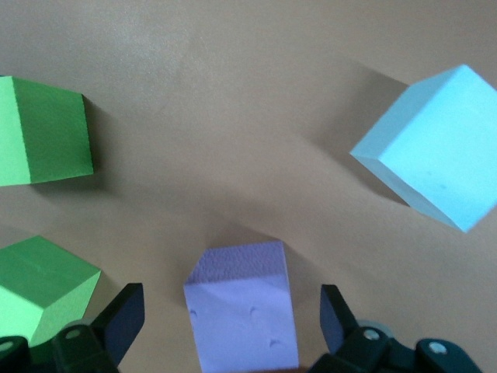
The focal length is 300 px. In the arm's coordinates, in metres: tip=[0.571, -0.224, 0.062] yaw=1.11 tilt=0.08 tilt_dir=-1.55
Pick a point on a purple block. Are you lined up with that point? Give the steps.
Purple block: at (243, 307)
Where the gripper would land: (233, 297)
Offset right in the image ~ 0.006 m
Offset up in the image ~ -0.005 m
Image right, in the arm's axes = (cos(yaw), sin(yaw)) = (cos(1.11), sin(1.11)) = (0.445, 0.896)
Image up, in the arm's axes = (-sin(yaw), cos(yaw)) = (-0.896, 0.445)
Move = offset right * image right + offset up * image up = 0.006 * (0.445, 0.896) + (-0.005) * (-0.896, 0.445) = (0.007, 0.003) m
New position = tip + move = (0.571, -0.224) + (0.007, 0.003) = (0.578, -0.221) m
Distance to move = sqrt(0.007**2 + 0.003**2) = 0.008 m
Lined up (within 0.02 m)? 0.008 < 0.02, so yes
